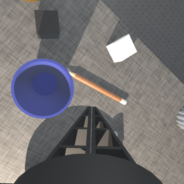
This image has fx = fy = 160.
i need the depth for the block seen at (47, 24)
approximately 24.1 centimetres
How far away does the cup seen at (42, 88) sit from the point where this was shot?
approximately 27.9 centimetres
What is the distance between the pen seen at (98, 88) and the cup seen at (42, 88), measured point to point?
approximately 10.2 centimetres
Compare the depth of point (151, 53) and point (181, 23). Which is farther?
point (181, 23)
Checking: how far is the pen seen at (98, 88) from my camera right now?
approximately 30.1 centimetres
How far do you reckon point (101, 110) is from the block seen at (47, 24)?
approximately 18.4 centimetres
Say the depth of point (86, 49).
approximately 29.7 centimetres
